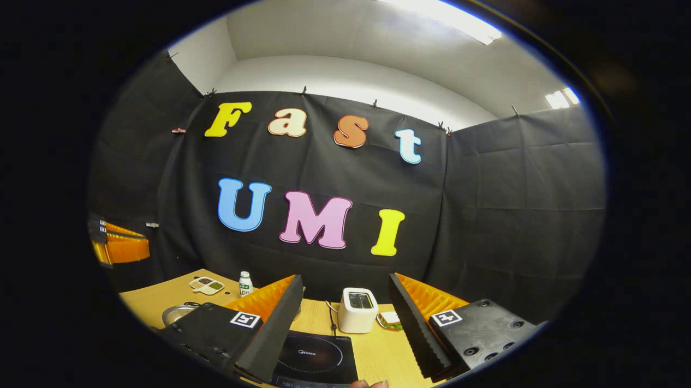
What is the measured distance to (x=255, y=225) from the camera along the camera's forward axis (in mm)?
918

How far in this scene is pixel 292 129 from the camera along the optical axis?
1.058 m

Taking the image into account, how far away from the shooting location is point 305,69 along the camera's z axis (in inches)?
50.90

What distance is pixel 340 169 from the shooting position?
41.86 inches

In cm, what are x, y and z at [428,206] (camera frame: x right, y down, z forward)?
(56.5, 9.6, 109.6)

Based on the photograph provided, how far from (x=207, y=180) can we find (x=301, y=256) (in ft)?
2.594

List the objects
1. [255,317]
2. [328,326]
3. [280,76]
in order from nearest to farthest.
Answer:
[255,317] → [328,326] → [280,76]

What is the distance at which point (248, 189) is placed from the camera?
933mm

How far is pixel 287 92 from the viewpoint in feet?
3.508

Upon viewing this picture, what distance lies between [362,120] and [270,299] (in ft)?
4.275

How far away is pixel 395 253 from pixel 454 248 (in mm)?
396

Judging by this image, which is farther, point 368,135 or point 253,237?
point 368,135

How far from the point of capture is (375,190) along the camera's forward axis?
106.3 centimetres

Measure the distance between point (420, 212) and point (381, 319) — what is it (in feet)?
2.564

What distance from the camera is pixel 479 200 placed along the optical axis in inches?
34.21

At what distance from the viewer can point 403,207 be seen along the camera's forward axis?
41.95 inches

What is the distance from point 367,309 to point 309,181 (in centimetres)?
81.4

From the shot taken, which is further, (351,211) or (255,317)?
(351,211)

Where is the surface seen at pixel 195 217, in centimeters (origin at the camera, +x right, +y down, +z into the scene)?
(-93.4, 15.5, 78.9)

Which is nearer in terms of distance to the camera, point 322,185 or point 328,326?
point 328,326

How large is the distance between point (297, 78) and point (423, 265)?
2038 millimetres

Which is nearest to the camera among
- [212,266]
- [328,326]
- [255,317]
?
[255,317]

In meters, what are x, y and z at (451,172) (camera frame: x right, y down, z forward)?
(0.797, -0.190, 1.149)
